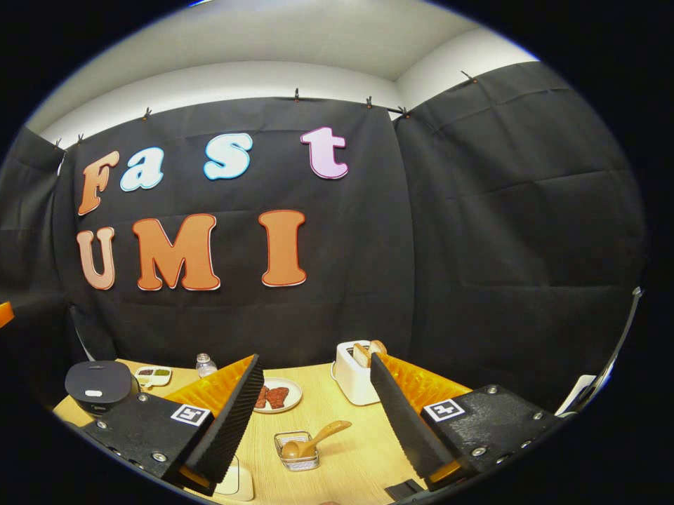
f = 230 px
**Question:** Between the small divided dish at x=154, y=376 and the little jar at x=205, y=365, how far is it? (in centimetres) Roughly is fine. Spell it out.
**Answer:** thirty-three centimetres

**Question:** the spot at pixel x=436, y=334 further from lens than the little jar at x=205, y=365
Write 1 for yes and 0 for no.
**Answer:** 1

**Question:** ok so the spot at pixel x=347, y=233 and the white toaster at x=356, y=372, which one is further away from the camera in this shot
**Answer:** the spot at pixel x=347, y=233

